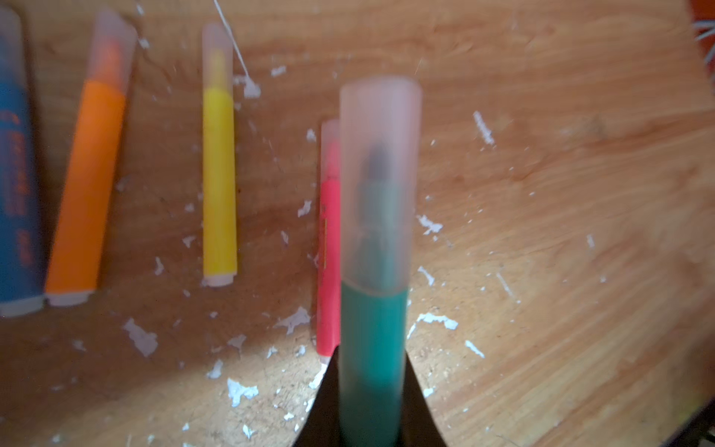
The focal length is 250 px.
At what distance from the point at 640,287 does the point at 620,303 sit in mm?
34

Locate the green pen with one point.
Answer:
(373,329)

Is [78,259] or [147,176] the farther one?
[147,176]

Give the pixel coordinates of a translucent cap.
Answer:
[380,174]

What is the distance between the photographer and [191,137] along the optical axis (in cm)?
14.3

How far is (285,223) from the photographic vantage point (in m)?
0.153

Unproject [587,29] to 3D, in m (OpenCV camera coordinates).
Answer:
(0.230, -0.178, 0.257)

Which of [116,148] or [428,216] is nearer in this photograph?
[116,148]

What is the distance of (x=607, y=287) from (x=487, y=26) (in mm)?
242

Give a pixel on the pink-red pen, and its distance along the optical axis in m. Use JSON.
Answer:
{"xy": [328, 271], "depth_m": 0.145}

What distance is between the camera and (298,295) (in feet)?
0.494

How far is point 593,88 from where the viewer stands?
25.0 cm

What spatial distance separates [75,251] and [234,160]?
80 mm

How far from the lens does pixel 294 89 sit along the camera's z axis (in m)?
0.163

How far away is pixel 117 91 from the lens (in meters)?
0.128

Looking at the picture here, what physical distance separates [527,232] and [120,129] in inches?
10.90

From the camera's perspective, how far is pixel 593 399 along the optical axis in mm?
207

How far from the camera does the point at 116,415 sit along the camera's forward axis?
121 millimetres

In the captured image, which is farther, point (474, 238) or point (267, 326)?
point (474, 238)

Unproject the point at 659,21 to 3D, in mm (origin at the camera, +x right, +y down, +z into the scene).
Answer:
(354, -217, 299)
